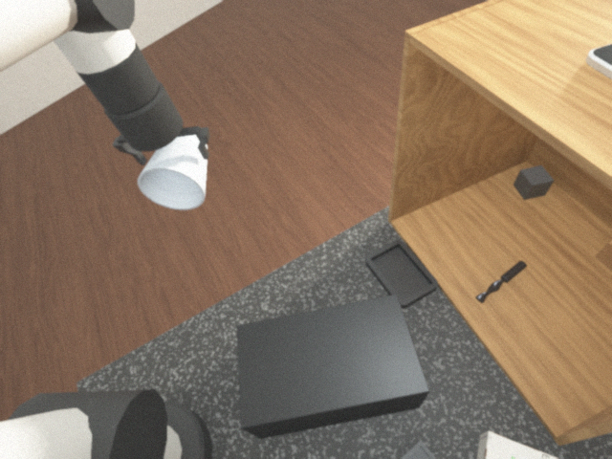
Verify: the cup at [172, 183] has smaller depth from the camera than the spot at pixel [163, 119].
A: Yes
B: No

B

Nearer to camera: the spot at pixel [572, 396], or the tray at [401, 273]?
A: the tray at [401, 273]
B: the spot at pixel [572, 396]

B

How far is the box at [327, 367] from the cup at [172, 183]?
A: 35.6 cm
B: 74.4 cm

A

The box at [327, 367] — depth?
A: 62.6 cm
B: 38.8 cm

B

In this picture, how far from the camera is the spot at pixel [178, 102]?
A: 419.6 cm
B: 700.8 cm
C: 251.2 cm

C

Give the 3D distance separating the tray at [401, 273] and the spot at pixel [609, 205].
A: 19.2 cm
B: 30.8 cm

B

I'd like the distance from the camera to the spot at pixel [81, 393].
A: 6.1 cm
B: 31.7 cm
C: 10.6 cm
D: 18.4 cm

B

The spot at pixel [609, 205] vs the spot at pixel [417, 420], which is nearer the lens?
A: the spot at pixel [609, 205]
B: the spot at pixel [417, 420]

B

